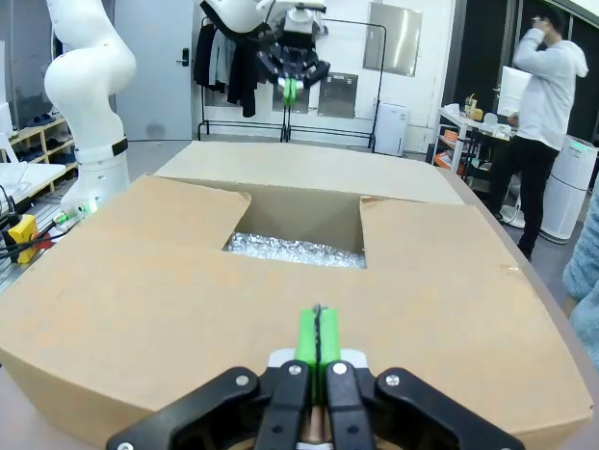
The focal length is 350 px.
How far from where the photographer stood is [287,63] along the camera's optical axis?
52.0cm

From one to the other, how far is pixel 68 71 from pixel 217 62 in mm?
3342

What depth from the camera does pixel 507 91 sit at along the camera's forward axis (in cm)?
227.6

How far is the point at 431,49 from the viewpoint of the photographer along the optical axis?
3.42m

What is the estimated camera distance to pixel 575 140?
208.3 centimetres

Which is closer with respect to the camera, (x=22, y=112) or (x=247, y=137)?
(x=22, y=112)

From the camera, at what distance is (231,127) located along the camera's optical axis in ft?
13.07

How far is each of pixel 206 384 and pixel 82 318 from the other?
9.9 cm

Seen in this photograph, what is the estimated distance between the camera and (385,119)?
3.67m

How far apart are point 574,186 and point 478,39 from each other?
2235mm

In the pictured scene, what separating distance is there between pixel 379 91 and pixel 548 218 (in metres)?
2.31

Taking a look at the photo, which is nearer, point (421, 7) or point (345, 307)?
point (345, 307)

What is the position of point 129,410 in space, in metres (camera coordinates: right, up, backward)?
(-0.070, -0.076, -0.114)

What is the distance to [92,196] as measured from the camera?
0.61 m

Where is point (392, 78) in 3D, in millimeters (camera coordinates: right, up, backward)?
(1074, 1698, -3633)

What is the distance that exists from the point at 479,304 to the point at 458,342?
3.9cm

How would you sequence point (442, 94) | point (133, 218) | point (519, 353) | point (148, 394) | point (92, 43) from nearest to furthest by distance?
point (148, 394), point (519, 353), point (133, 218), point (92, 43), point (442, 94)

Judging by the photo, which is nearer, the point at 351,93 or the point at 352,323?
the point at 352,323

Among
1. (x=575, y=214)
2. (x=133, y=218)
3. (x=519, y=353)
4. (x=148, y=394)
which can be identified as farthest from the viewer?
(x=575, y=214)

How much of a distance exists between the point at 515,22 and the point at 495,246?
459.9 centimetres

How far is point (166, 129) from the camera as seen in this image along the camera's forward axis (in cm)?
372.0

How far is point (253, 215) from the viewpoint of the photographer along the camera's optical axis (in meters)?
0.36

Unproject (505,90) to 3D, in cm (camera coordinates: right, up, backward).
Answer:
(167.0, 110.6, -229.2)
